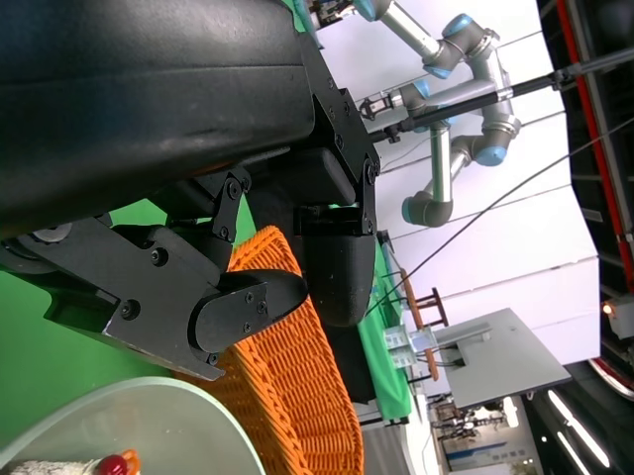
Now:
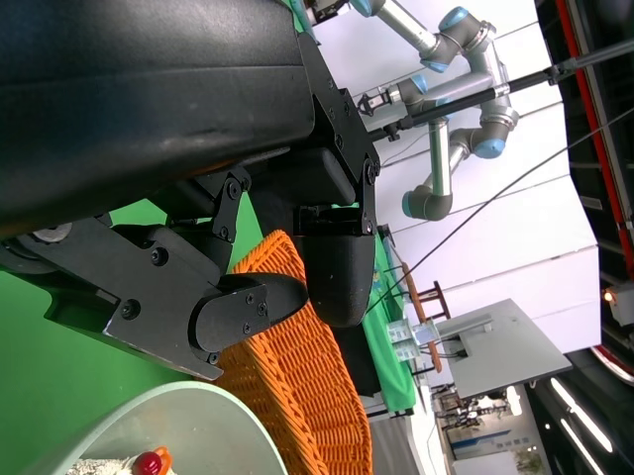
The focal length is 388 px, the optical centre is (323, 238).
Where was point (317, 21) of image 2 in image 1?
[321, 25]
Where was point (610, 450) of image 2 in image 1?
[607, 465]
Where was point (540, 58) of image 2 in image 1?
[542, 67]
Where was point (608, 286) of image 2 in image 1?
[607, 298]
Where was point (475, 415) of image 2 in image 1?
[471, 426]
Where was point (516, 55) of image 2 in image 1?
[519, 63]
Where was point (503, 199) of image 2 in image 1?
[503, 207]
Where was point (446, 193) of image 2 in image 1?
[446, 199]
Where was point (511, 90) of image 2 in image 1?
[514, 94]
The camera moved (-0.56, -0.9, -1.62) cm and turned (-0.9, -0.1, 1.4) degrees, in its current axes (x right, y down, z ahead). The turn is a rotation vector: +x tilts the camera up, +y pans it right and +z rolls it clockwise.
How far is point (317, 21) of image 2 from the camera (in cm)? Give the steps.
Match in image 1: (321, 25)
Lens distortion: small
With the camera's turn undone = (321, 25) rotated by (0.9, 0.1, -1.4) degrees = (316, 17)
Shift in y = 17 − 21 = -4 px, too small to triangulate
Depth ≈ 186.6 cm
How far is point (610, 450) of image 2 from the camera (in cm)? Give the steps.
Match in image 1: (607, 465)
Lens distortion: small
With the camera's turn undone = (607, 465) rotated by (0.9, 0.1, -1.4) degrees = (611, 450)
Shift in x = 611 − 610 = 1 px, too small to triangulate
Depth ≈ 520.0 cm
